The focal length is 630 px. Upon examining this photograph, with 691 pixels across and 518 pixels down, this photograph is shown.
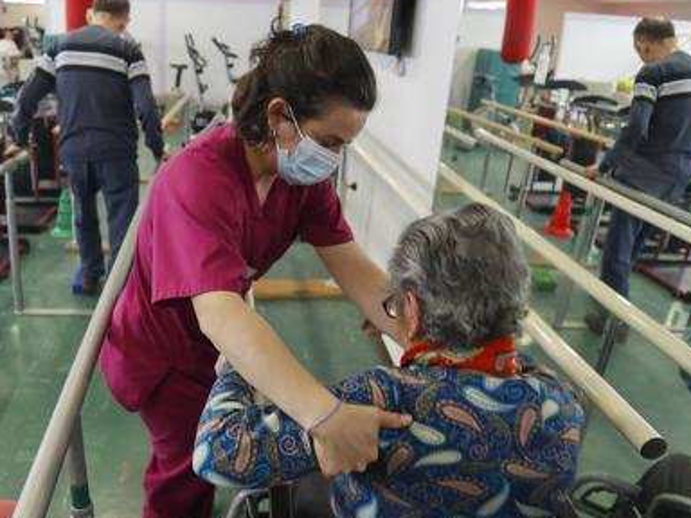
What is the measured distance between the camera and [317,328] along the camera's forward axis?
3.36 meters

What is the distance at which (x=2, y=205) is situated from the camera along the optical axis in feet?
14.6

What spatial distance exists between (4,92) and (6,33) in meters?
5.58

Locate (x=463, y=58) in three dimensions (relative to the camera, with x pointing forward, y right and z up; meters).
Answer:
(2.50, 0.45, 0.78)

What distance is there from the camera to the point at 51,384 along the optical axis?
8.70 feet

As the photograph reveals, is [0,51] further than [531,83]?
Yes

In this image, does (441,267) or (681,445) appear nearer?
(441,267)

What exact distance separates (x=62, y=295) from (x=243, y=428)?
3082 mm

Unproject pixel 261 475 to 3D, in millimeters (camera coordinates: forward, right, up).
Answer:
(795, -108, -278)

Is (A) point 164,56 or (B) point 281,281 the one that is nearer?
(B) point 281,281

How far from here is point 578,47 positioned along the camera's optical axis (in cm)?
254

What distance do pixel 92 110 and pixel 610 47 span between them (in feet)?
7.76

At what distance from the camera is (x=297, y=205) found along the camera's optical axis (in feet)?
4.33

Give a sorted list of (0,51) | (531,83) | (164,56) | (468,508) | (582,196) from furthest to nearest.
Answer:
(164,56) > (0,51) > (582,196) > (531,83) > (468,508)

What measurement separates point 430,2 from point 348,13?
2178 millimetres

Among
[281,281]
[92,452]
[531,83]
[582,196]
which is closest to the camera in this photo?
[92,452]

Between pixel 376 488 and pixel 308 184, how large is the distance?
0.59 m

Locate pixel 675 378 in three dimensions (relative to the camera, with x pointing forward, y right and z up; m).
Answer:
(3.06, 1.54, -0.56)

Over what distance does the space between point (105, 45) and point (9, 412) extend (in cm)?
182

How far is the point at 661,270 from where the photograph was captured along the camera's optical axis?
437 centimetres

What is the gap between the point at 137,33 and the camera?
9.82 m

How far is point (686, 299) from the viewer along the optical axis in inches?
156

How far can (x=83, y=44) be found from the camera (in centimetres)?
307
